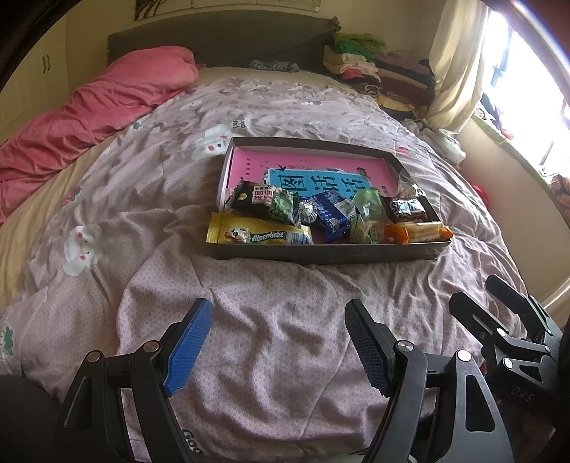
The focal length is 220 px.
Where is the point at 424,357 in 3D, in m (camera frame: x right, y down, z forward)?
(0.053, 0.042, 0.060)

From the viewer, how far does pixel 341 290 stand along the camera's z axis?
8.43 inches

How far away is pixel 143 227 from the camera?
228 mm

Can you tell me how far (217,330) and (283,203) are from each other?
13.2 cm

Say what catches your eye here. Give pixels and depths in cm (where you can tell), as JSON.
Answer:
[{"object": "pink quilt", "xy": [89, 118]}, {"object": "orange wafer-roll pack", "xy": [420, 232], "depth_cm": 22.2}, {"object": "yellow Alpenliebe pack", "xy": [260, 233], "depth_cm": 21.0}, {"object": "dark shallow box", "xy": [321, 255], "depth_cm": 21.8}, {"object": "green pea bag", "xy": [283, 210], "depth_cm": 20.7}, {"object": "blue packet", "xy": [333, 214], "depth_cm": 24.3}]

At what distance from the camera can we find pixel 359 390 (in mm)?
155

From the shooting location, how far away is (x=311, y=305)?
199 millimetres

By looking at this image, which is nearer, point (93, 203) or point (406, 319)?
point (406, 319)

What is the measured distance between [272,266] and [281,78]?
1.341 metres

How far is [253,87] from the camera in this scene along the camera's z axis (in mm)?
688

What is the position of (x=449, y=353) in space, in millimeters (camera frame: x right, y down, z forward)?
(189, 122, 170)

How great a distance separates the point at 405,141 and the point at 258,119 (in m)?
0.443

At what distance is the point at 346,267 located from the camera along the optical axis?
23.4cm

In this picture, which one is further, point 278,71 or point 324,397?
point 278,71

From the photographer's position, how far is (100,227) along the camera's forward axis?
0.707ft

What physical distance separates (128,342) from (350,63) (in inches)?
74.43

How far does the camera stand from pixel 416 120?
125.7 cm

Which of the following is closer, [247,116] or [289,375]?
[289,375]
